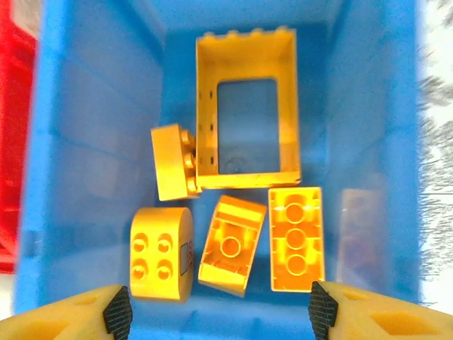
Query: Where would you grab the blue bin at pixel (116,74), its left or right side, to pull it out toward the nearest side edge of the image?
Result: left
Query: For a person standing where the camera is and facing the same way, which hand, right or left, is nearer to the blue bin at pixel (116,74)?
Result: left
